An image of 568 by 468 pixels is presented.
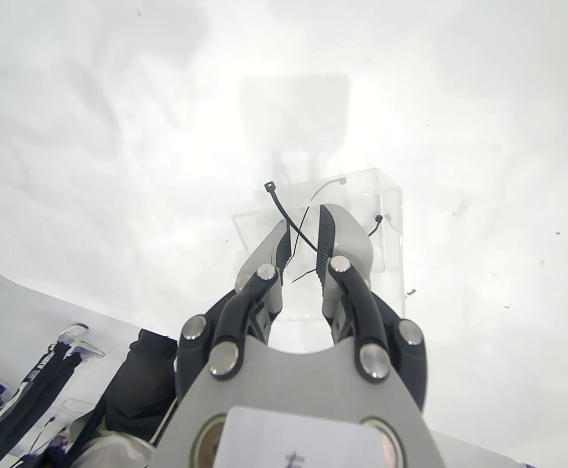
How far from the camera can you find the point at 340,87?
0.120 meters

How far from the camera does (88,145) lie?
0.159 metres

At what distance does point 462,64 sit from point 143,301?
0.364 metres

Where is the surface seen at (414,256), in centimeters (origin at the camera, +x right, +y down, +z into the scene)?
(9.4, 3.2, 16.3)

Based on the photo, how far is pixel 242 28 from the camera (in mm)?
114

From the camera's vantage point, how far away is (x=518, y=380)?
0.207m

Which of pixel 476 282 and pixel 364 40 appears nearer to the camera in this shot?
pixel 364 40

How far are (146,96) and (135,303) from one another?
24.2 centimetres

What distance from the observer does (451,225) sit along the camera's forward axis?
0.481ft

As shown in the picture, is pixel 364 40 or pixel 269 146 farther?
pixel 269 146

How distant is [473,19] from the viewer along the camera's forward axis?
3.92 inches

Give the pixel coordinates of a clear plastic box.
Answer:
(392, 265)

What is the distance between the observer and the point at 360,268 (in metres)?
0.095

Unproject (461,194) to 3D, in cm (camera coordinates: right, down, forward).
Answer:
(11.1, -1.7, 13.6)

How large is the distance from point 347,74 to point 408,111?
43 millimetres

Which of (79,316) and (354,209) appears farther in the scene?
(79,316)

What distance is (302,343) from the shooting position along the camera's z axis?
23.5cm

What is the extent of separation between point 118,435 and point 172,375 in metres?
0.242
